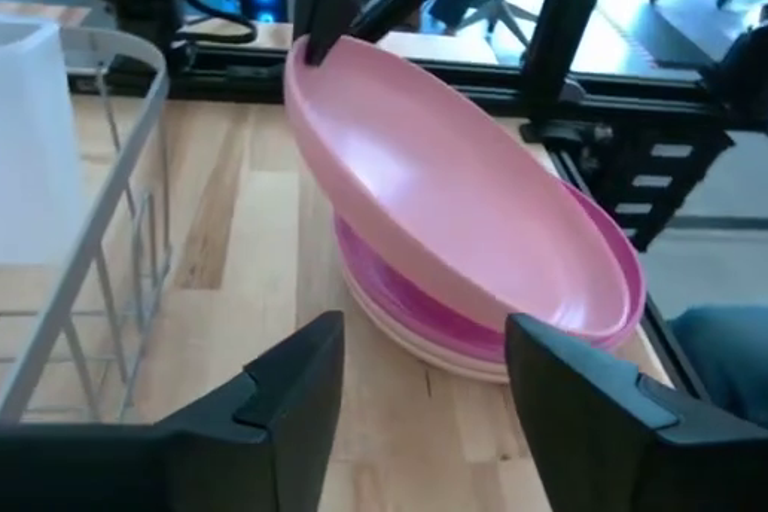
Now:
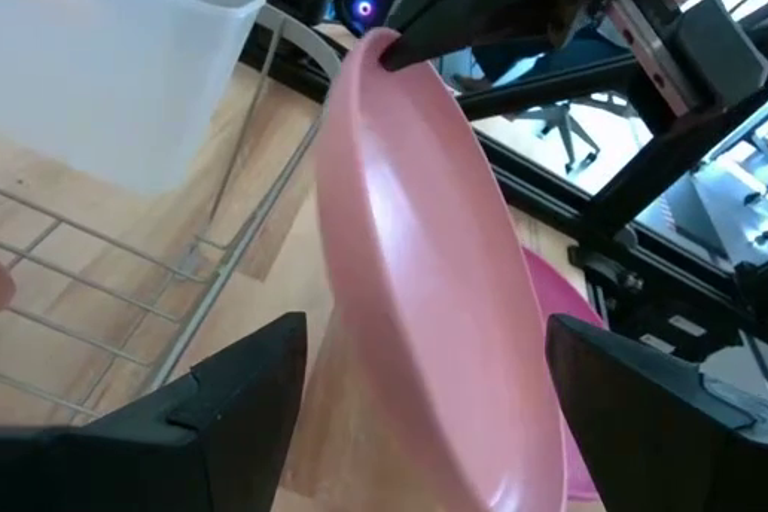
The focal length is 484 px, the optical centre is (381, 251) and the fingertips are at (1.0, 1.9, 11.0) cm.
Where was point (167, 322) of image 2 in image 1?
[131, 364]
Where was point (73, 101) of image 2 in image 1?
out of view
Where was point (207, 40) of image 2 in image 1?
[15, 83]
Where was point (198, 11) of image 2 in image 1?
out of view
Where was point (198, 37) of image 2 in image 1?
[5, 83]
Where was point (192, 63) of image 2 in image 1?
[19, 110]
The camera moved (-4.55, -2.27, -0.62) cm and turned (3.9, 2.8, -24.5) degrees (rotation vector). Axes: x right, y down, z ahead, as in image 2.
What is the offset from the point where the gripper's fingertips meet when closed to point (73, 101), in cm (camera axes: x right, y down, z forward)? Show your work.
In image 1: out of view, so can't triangulate
Estimated depth: about 20.1 cm
Right of the camera: about -13.0 cm
Down from the camera: about -6.3 cm
From the fingertips = (right, down, depth) - fingertips = (-13.0, -6.3, 20.1) - (1.0, 1.9, 11.0) = (-14.0, -8.2, 9.1) cm
Would closing now pinch that exact spot? no
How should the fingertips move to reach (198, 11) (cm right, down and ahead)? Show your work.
In image 1: out of view, so can't triangulate
Estimated depth: about 17.5 cm
Right of the camera = (x - centre x) * depth / focal length = (198 - 381) * 17.5 / 484 = -6.6 cm
Down from the camera = (y - centre y) * depth / focal length = (11 - 251) * 17.5 / 484 = -8.7 cm
From the fingertips = (right, down, depth) - fingertips = (-6.6, -8.7, 17.5) - (1.0, 1.9, 11.0) = (-7.6, -10.6, 6.5) cm
Would closing now pinch that exact spot? no
